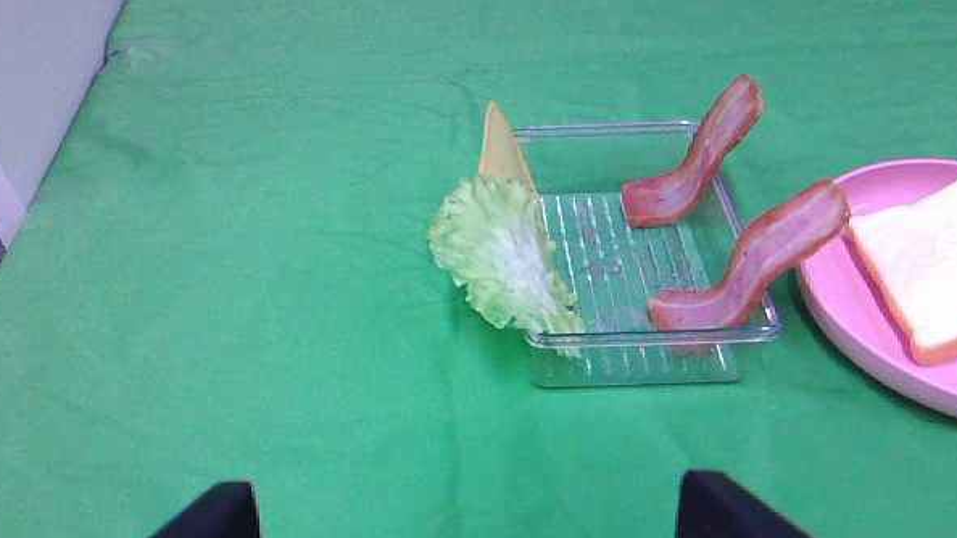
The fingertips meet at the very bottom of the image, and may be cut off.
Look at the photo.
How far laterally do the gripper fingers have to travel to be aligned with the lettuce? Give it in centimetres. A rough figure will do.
2 cm to the right, roughly.
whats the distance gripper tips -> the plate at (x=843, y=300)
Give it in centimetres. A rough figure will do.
About 43 cm.
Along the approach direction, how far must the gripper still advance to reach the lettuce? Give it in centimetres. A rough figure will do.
About 33 cm, forward only.
